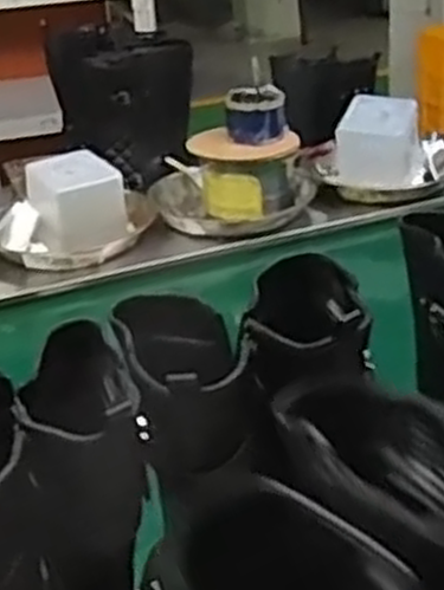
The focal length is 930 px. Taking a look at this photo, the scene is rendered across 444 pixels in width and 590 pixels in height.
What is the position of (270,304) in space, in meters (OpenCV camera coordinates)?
(0.031, 0.005, 0.599)

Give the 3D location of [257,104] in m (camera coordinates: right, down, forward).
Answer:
(0.052, -0.277, 1.332)

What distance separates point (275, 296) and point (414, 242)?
5.33 inches

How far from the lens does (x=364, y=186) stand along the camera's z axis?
1407mm

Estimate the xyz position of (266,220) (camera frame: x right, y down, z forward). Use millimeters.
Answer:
(66, -110, 1357)

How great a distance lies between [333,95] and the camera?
1.743 metres

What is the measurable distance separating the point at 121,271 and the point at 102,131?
427 millimetres

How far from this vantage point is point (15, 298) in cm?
131.2

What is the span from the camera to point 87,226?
1273 mm

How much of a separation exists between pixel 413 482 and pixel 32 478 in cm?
25.7

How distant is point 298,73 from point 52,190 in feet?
2.336

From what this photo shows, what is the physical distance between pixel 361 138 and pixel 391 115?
64mm

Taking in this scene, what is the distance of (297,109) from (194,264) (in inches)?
22.00

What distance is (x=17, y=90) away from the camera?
2.645 m

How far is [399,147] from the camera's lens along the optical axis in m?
1.371

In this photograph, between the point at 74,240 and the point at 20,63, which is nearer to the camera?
the point at 74,240

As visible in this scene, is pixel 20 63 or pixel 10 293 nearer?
pixel 10 293

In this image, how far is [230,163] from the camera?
1341 millimetres

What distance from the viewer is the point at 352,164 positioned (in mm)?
1392

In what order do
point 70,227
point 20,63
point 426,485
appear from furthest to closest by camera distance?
point 20,63, point 70,227, point 426,485

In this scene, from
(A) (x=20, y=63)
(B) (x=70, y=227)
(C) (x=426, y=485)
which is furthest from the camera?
(A) (x=20, y=63)

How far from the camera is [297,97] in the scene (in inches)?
70.74

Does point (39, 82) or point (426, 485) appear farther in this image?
point (39, 82)
